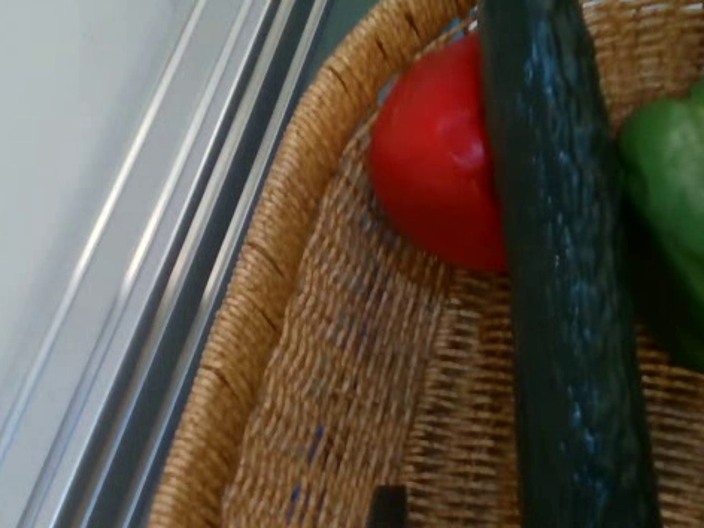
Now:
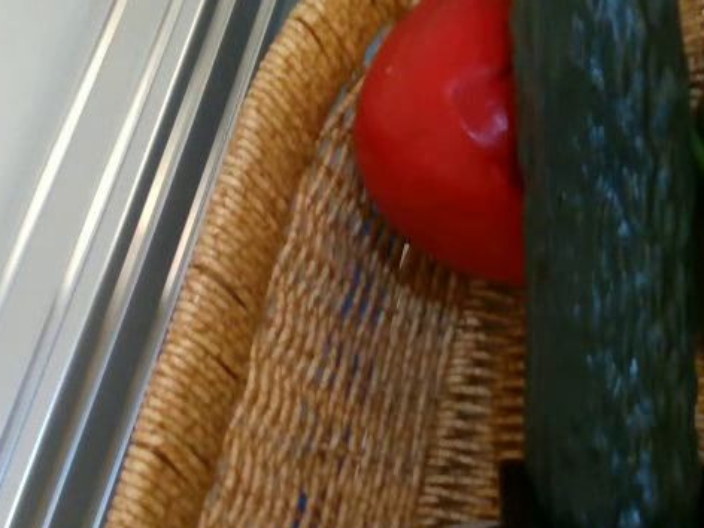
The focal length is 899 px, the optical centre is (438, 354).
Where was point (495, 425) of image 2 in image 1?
[471, 379]
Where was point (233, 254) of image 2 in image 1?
[276, 236]
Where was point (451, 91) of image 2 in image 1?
[440, 122]
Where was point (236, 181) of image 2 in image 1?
[280, 183]
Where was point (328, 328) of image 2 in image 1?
[343, 301]
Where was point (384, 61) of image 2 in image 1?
[392, 100]
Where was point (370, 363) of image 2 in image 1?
[375, 330]
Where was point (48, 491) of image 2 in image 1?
[108, 442]
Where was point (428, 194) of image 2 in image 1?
[422, 198]
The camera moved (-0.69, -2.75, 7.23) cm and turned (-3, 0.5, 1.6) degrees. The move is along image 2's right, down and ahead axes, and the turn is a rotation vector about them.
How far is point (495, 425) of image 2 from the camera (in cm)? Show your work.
Same point in image 1: (471, 379)
Lens distortion: small
Corrected for the turn = (471, 379) rotated by (3, -0.5, -1.6) degrees = (463, 331)
Parallax in y = 331 - 425 = -94 px
Pixels from centre = 331 - 354 = -23 px
Depth = (focal length * move down - pixels from centre * move ahead) / parallax = (899 * (-2.75) - (-23) * 7.23) / (-94) = (-2472.25 - (-166.29)) / (-94) = -2305.96 / (-94) = 24.5 cm
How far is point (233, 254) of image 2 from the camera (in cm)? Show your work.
Same point in image 1: (276, 236)
Lens distortion: small
Corrected for the turn = (276, 236) rotated by (3, -0.5, -1.6) degrees = (263, 192)
Parallax in y = 192 - 254 = -62 px
Pixels from centre = 192 - 354 = -162 px
Depth = (focal length * move down - pixels from centre * move ahead) / parallax = (899 * (-2.75) - (-162) * 7.23) / (-62) = (-2472.25 - (-1171.26)) / (-62) = -1300.99 / (-62) = 21.0 cm
